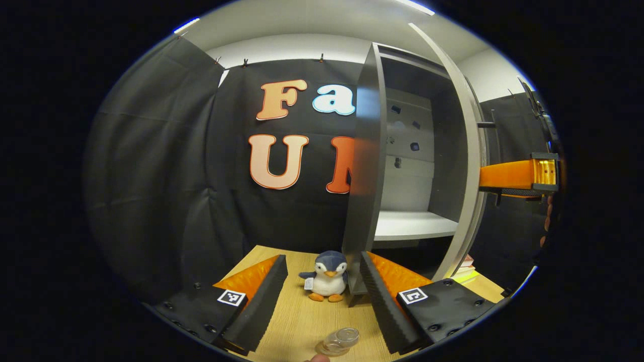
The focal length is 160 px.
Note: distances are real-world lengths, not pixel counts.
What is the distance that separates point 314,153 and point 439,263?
0.808m

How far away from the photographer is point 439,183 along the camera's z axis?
559 mm

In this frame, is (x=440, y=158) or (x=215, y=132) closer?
(x=440, y=158)

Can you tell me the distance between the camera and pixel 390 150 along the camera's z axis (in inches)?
24.48

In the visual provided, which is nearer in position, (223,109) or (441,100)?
(441,100)

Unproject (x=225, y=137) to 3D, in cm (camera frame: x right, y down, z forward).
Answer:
(-56.2, -29.3, 80.2)

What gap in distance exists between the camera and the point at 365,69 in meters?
0.463

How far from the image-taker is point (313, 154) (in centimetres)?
80.9

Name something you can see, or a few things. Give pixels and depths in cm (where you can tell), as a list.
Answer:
- wooden table (297, 322)
- toy penguin (327, 276): 43.5 cm
- cabinet (403, 151): 62.0 cm
- clear bottle (339, 340)

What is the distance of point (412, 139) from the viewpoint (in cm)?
61.6

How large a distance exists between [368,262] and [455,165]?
59.1 cm

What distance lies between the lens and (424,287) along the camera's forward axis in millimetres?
64

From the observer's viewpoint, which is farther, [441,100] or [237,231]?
[237,231]

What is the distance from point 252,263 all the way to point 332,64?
4.628 feet

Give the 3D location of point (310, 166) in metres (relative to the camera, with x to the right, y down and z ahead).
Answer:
(-0.057, -0.080, 0.811)

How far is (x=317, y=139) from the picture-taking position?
2.654 feet

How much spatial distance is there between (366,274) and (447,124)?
718 mm

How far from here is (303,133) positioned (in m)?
0.818
